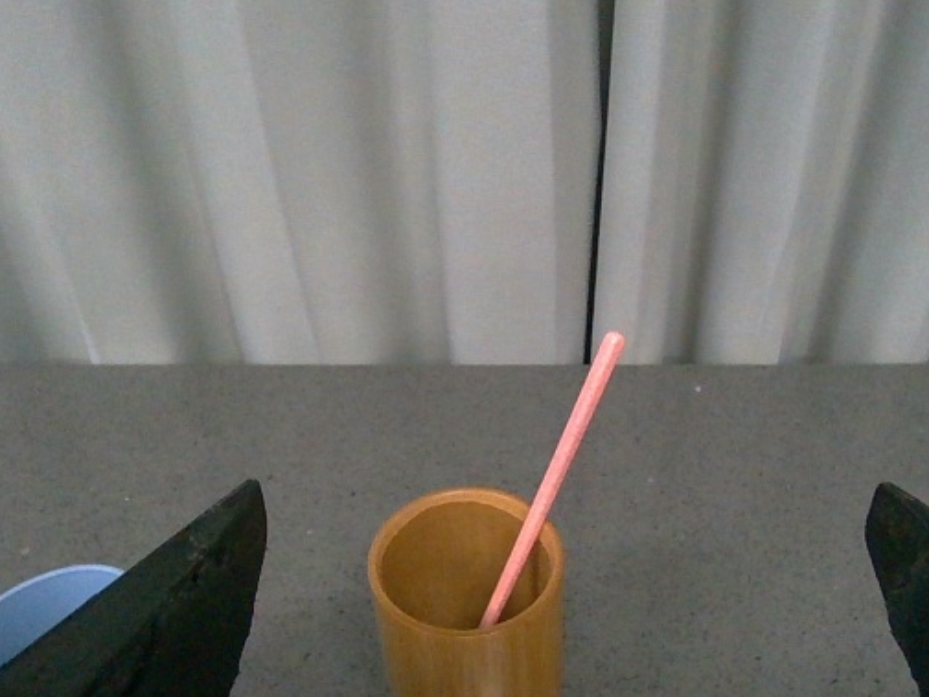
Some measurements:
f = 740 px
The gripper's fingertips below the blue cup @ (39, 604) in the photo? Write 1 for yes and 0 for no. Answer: 0
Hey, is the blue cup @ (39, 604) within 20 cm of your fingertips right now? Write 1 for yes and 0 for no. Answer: 0
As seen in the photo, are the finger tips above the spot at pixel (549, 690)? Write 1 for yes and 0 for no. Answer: 1
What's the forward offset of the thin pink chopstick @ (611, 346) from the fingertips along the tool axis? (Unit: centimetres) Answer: 17.2
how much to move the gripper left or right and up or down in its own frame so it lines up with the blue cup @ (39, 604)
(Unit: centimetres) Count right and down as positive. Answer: (-21.4, 20.0)
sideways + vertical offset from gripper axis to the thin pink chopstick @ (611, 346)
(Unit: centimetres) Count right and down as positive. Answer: (3.8, 7.7)
